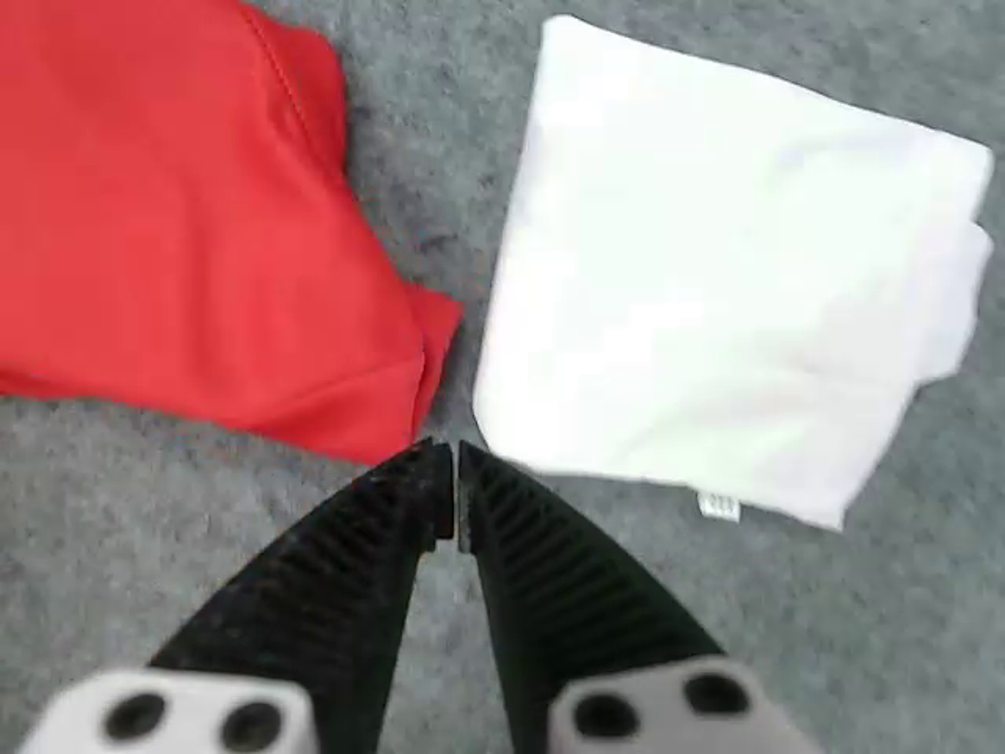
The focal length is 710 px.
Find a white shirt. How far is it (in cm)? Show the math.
Position in the image: (723, 300)
Edges: (503, 234), (973, 327)
Span in the image = √((973 − 503)² + (327 − 234)²) = 479 px
Actual span ≈ 17.2 cm
Depth = focal length × actual span / span in the image = 710 × 17.2 / 479 = 25.5 cm
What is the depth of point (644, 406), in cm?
23.9
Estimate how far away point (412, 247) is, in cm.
24.7
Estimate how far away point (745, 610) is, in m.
0.288
